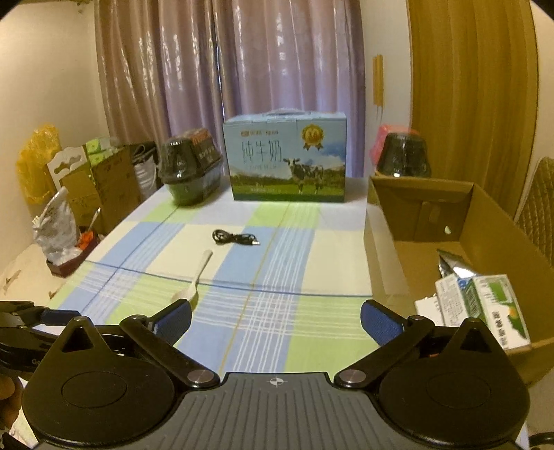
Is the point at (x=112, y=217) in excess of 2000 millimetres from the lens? No.
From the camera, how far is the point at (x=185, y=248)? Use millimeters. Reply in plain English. The point at (x=185, y=248) sits 496 millimetres from the camera.
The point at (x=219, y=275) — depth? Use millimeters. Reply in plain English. The depth of the point at (x=219, y=275) is 425 millimetres.
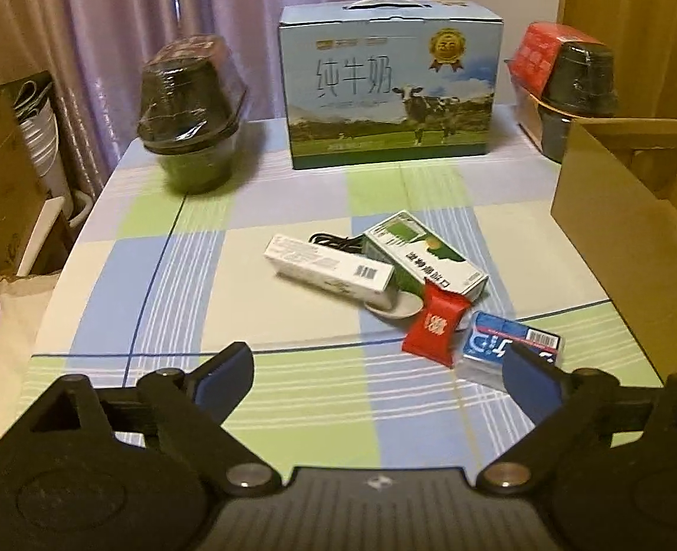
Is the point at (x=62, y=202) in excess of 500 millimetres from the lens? Yes.
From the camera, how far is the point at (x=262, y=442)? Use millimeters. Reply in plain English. The point at (x=262, y=442) sits 319 millimetres from the camera.
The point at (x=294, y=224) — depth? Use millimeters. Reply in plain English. The depth of the point at (x=294, y=224) is 497 millimetres.
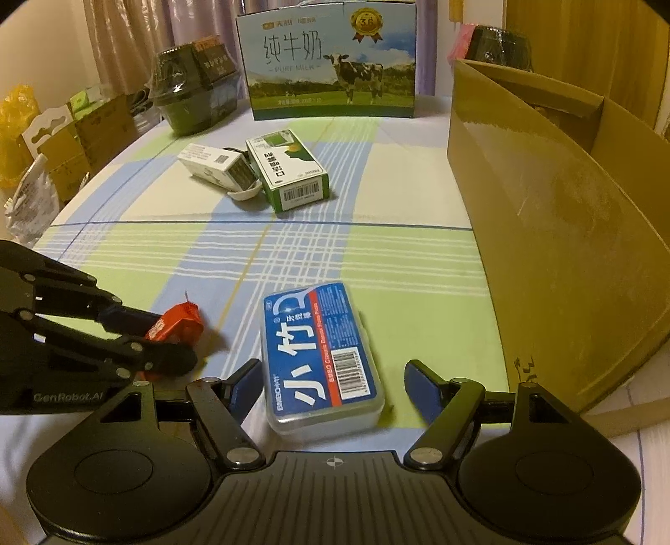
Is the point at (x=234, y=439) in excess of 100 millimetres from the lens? No.
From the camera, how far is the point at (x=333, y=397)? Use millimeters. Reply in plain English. The point at (x=333, y=397) sits 122 millimetres from the camera.
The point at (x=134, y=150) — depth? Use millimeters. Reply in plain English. The depth of the point at (x=134, y=150) is 475 millimetres.
